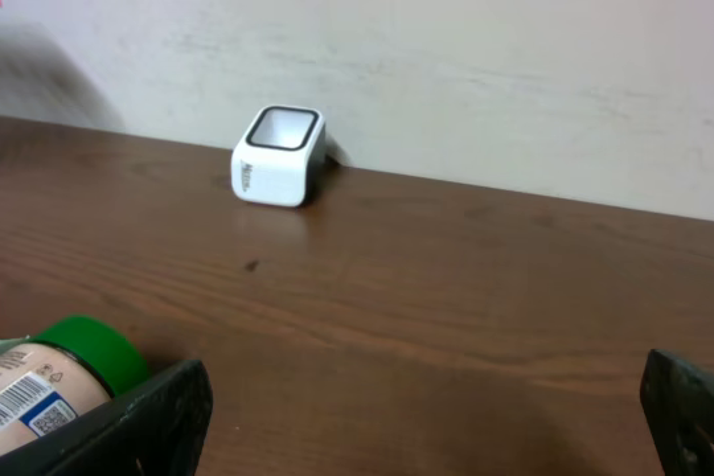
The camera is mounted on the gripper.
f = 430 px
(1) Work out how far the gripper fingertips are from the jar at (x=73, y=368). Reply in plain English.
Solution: The jar at (x=73, y=368) lies roughly 21.2 cm from the fingertips.
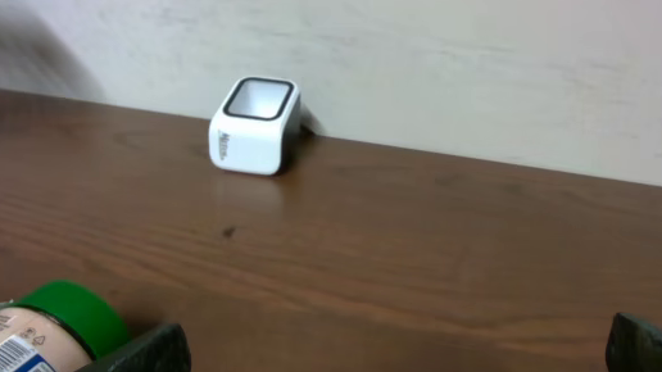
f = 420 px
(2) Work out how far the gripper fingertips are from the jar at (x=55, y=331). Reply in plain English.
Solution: The jar at (x=55, y=331) lies roughly 21.2 cm from the fingertips.
